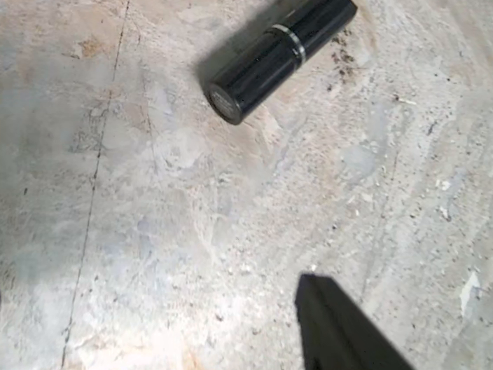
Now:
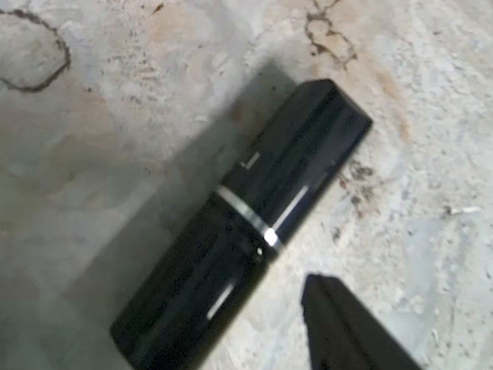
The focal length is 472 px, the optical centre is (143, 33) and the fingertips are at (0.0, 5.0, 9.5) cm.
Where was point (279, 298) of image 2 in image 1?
[293, 113]
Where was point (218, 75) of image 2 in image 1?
out of view
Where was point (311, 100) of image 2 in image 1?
out of view
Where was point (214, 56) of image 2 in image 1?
out of view
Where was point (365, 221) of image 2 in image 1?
[346, 86]
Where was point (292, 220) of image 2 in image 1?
[313, 46]
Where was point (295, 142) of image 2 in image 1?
[316, 8]
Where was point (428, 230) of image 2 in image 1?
[383, 105]
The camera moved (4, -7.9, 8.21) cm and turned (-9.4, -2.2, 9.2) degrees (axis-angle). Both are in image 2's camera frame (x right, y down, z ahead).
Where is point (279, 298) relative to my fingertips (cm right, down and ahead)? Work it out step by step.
In image 1: (293, 113)
Lens distortion: small
With the camera's turn undone = (293, 113) rotated by (9.4, 2.2, -9.2) degrees = (316, 9)
Shift in y = 9 − 298 = -289 px
Pixels from centre = 9 − 33 = -24 px
Depth = (focal length × move down − pixels from centre × move ahead) / shift = (472 × (-7.9) − (-24) × 8.21) / (-289) = (-3728.8 − (-197.04)) / (-289) = -3531.76 / (-289) = 12.2 cm
Right of the camera ≈ 3.5 cm
Down from the camera ≈ 6.4 cm
From the fingertips = (right, down, depth) − fingertips = (3.5, 6.4, 12.2) − (0.0, 5.0, 9.5) = (3.5, 1.4, 2.7) cm
Would the fingertips close on that exact spot? no
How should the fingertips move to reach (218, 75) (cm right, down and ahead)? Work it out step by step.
In image 1: out of view, so can't triangulate
Depth ≈ 12.6 cm
Right of the camera = (x − centre x) × depth / focal length = (218 − 143) × 12.6 / 472 = 2.0 cm
Down from the camera = (y − centre y) × depth / focal length = (75 − 33) × 12.6 / 472 = 1.1 cm
From the fingertips = (right, down, depth) − fingertips = (2.0, 1.1, 12.6) − (0.0, 5.0, 9.5) = (2.0, -3.9, 3.1) cm
Would the fingertips close on that exact spot? no
